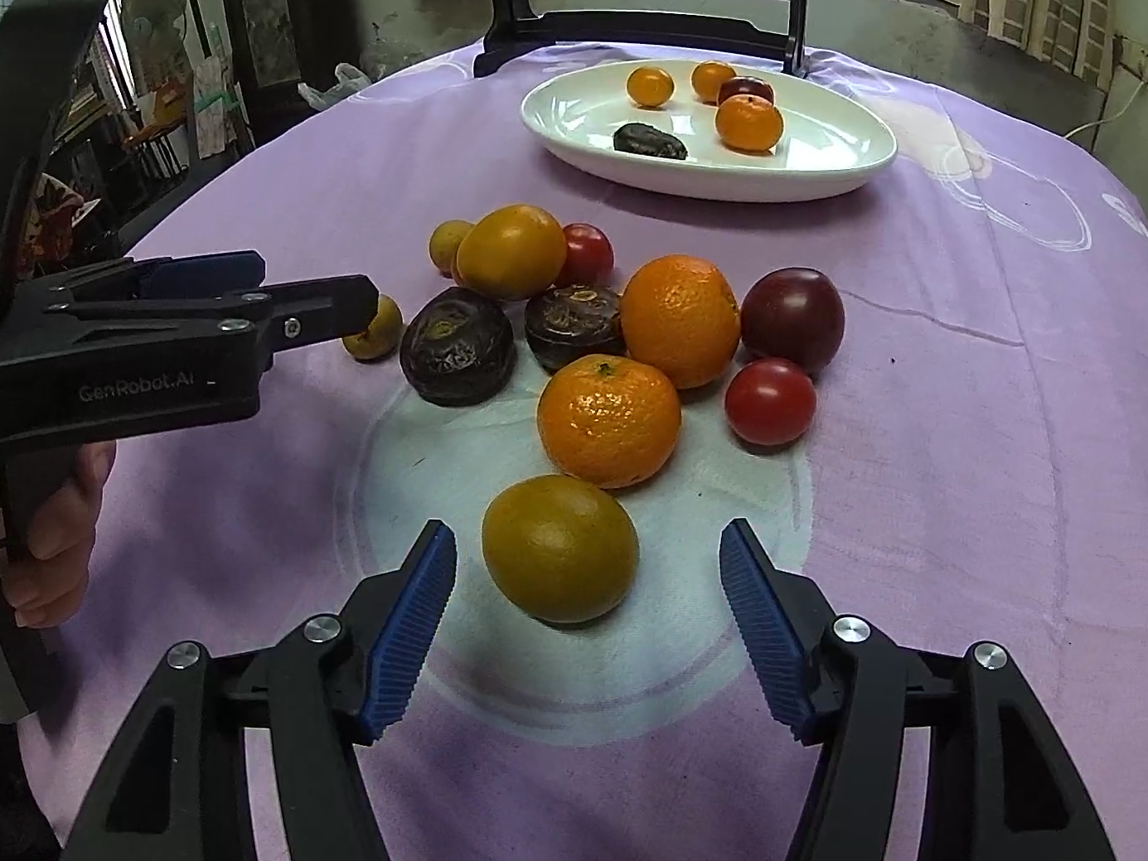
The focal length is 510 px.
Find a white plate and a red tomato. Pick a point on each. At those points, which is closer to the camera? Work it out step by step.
White plate: at (833, 146), depth ≈ 30.4 cm
Red tomato: at (768, 397), depth ≈ 15.2 cm
Depths: 15.2 < 30.4
Closer: red tomato
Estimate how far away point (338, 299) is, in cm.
13.7
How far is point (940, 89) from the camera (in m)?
0.409
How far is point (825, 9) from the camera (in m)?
0.750
